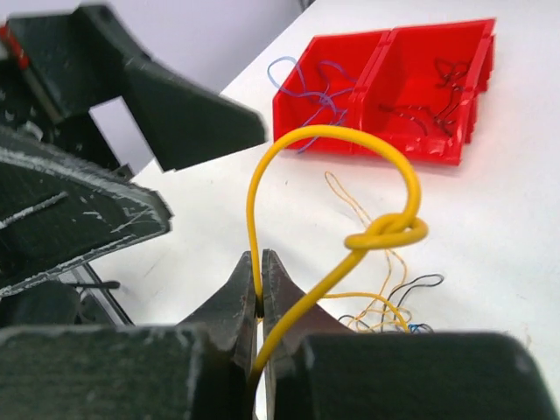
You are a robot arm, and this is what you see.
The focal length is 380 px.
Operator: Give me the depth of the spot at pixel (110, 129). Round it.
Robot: ~26 in
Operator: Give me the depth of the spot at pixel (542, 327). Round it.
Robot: ~12 in
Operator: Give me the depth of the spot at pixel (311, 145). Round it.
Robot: ~20 in
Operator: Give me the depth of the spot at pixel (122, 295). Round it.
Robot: ~20 in
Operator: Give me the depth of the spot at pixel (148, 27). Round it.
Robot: ~26 in
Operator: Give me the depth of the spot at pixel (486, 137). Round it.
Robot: ~18 in
